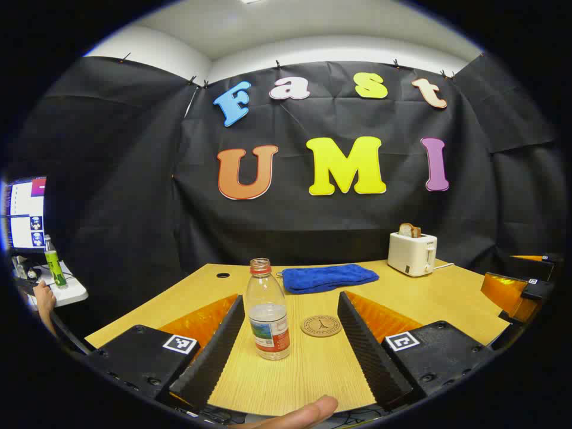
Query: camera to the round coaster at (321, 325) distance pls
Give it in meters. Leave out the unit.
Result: 0.342
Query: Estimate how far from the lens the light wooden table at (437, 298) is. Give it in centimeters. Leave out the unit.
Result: 36.0
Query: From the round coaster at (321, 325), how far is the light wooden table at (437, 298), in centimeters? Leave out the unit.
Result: 36.1
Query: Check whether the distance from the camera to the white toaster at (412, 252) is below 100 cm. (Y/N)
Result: Y
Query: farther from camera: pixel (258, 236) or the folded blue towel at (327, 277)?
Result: pixel (258, 236)
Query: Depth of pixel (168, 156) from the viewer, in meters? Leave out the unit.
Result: 0.741
